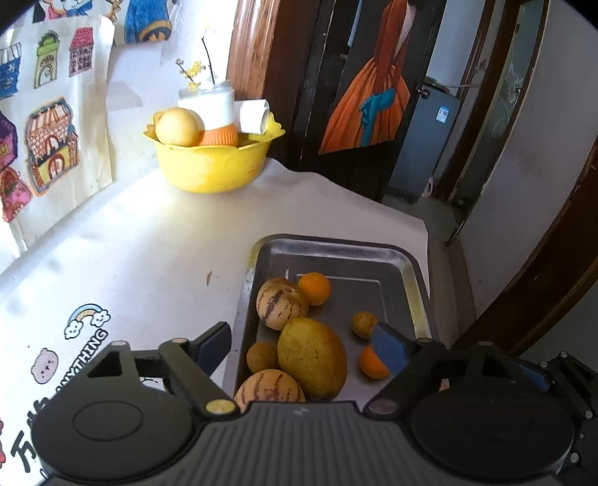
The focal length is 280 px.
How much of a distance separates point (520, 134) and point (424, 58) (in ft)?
1.918

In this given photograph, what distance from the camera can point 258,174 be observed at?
455 millimetres

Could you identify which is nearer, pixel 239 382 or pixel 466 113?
pixel 239 382

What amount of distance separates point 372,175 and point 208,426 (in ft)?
4.186

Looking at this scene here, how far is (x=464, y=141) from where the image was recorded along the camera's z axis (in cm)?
176.5

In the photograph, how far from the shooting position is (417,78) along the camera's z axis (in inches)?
37.61

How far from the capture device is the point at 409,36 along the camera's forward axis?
71.4cm

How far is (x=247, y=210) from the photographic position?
1.256 feet

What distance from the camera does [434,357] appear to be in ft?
0.278

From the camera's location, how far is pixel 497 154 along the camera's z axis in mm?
1135

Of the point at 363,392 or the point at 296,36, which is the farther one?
the point at 296,36

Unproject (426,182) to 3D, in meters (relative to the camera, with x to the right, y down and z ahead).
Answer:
(0.871, -0.529, 1.747)

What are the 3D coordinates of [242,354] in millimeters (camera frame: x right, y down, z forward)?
(-50, 82, 223)

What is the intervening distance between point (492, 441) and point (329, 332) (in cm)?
17.1

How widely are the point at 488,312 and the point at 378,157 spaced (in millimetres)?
793

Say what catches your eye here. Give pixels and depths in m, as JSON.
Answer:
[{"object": "metal tray", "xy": [396, 258], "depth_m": 0.336}, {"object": "tablecloth", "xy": [150, 243], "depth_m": 0.303}, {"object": "large yellow-green mango", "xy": [312, 357], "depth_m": 0.192}, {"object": "yellow bowl", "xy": [213, 165], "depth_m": 0.332}]

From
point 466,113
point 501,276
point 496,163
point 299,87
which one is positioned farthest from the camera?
point 466,113

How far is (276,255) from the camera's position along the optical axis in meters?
0.328
